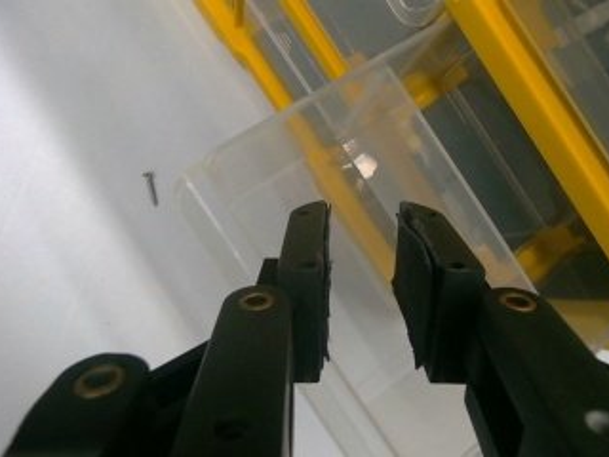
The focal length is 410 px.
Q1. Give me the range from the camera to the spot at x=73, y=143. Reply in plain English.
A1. The distance between the camera and the spot at x=73, y=143 comes out to 0.300 meters.

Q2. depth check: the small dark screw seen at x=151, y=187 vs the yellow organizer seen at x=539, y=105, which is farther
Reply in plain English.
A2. Out of the small dark screw seen at x=151, y=187 and the yellow organizer seen at x=539, y=105, the one further from the camera is the small dark screw.

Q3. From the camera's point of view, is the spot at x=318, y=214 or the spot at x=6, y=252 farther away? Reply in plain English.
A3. In this photo, of the spot at x=6, y=252 and the spot at x=318, y=214, the more distant one is the spot at x=6, y=252.

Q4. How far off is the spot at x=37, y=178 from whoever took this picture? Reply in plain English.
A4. The spot at x=37, y=178 lies at roughly 0.293 meters from the camera.

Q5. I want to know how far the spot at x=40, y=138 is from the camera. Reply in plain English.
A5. In camera coordinates, the spot at x=40, y=138 has a depth of 0.297 meters.

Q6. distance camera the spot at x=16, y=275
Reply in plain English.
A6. The photo places the spot at x=16, y=275 at a depth of 0.283 meters.

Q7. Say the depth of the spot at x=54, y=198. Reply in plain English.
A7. Along the camera's viewing axis, the spot at x=54, y=198 is 0.294 meters out.

